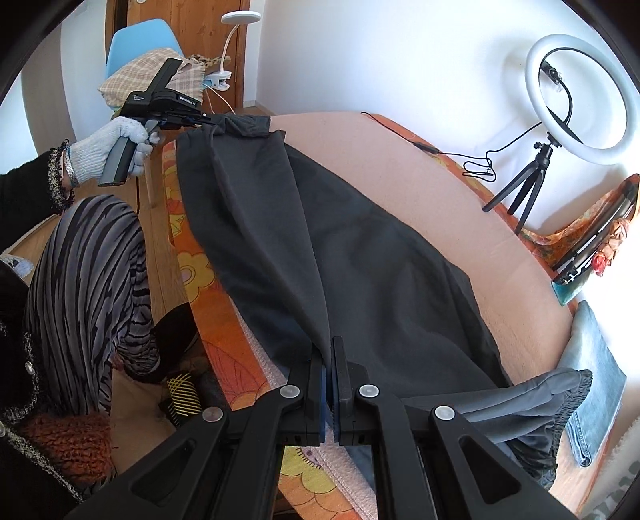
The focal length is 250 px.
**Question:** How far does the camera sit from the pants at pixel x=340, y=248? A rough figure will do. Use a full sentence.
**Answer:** The z-distance from the camera to the pants at pixel x=340, y=248 is 28 centimetres.

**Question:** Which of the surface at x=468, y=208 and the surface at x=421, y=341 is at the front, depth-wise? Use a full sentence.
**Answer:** Comparing how far the surface at x=468, y=208 and the surface at x=421, y=341 are from the camera, the nearer is the surface at x=421, y=341.

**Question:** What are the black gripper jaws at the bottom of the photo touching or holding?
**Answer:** They are at the dark grey fabric, which appears pinched between their tips.

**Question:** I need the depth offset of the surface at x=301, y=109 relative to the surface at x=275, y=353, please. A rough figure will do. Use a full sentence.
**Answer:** In this image, the surface at x=301, y=109 is behind the surface at x=275, y=353 by roughly 80 centimetres.

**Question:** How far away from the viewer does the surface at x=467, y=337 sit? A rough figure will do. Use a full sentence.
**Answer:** The scene depth at the surface at x=467, y=337 is 23 centimetres.

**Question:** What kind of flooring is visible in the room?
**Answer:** Wooden flooring

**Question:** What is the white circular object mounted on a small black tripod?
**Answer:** A ring light

